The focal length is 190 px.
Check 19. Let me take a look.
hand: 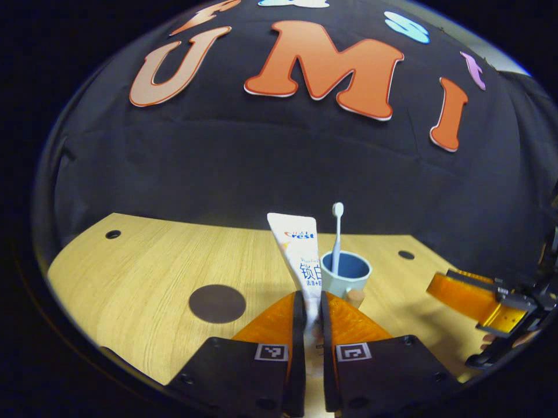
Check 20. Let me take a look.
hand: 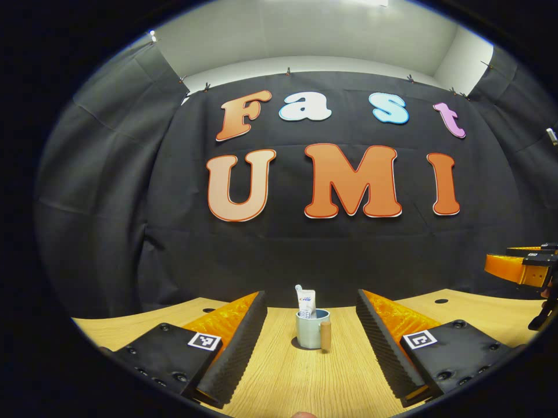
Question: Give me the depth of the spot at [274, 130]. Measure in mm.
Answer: 713

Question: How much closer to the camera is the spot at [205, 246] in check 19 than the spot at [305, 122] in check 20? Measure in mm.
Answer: 253

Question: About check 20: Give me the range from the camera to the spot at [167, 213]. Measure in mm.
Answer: 706

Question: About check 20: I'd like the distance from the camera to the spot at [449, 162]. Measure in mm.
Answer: 520

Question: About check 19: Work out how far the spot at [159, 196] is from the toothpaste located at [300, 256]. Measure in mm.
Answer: 512

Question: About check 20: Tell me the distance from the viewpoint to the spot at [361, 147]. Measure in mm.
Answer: 623

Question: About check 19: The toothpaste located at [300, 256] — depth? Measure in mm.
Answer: 138

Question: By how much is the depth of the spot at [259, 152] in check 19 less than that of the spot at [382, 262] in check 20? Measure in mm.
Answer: 129

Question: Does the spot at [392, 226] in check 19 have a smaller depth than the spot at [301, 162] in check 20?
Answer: Yes.

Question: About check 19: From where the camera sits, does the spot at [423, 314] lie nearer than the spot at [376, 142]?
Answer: Yes.

